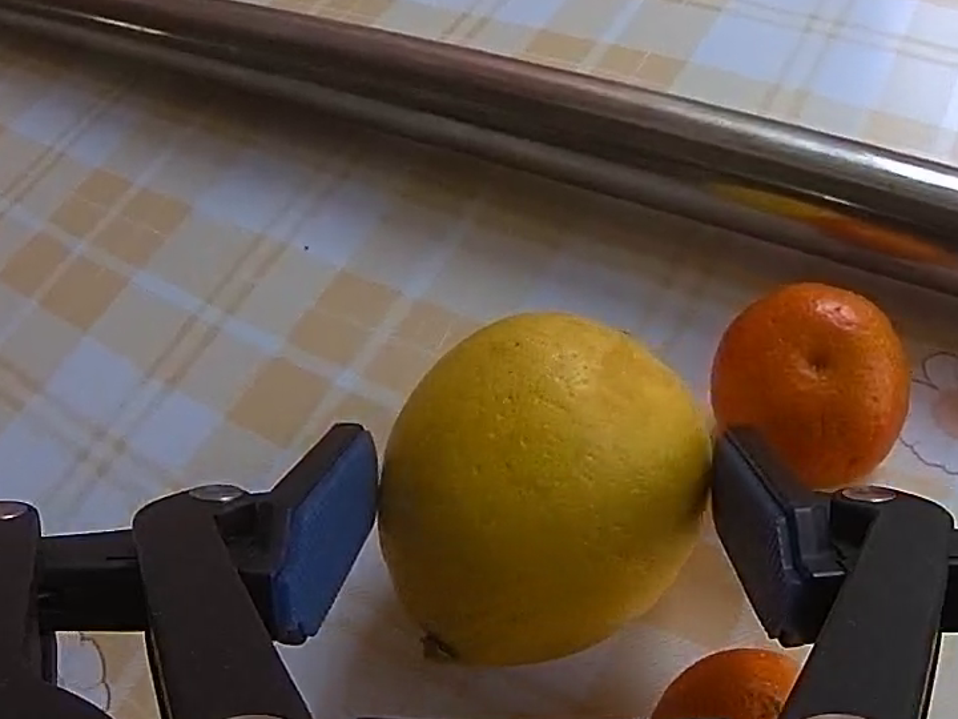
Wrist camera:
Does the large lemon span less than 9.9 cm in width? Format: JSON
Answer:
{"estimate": true}
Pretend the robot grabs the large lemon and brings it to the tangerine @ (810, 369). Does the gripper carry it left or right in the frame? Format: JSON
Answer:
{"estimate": "right"}
